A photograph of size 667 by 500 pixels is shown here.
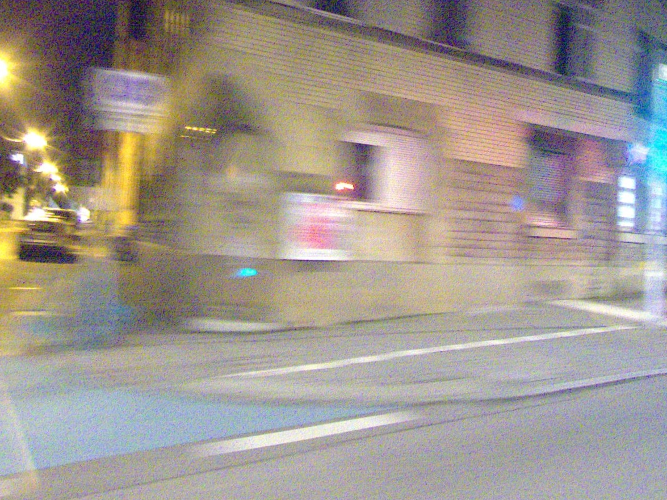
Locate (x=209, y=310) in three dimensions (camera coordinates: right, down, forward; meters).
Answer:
(-2.00, 0.95, 9.55)

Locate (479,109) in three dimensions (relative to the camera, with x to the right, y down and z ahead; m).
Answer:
(2.83, -2.61, 10.49)

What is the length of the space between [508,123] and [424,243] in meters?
3.03

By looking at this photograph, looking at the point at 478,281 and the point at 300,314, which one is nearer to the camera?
the point at 300,314

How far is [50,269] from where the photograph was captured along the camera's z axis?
17766 mm

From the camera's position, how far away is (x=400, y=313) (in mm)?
9902

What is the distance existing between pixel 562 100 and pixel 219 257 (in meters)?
7.72

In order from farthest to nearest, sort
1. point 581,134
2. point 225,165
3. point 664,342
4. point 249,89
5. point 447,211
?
point 581,134 → point 447,211 → point 225,165 → point 249,89 → point 664,342

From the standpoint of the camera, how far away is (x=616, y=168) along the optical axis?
506 inches

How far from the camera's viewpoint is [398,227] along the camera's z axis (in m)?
10.2

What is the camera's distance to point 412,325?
8822mm

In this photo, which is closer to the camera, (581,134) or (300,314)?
(300,314)

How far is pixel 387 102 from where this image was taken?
32.0 ft

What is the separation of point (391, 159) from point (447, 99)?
1.58 metres

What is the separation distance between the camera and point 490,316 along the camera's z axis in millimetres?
9575

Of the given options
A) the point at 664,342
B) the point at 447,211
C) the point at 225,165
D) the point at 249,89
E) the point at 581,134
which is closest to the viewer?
the point at 664,342

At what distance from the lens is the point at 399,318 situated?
957 cm

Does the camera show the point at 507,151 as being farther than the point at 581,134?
No

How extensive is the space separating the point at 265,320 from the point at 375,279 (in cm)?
198

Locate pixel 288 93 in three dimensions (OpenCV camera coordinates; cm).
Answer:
(-71, -242, 907)

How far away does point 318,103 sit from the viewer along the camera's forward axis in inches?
363

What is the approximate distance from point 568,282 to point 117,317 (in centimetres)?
922

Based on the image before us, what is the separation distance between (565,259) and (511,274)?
2150 mm
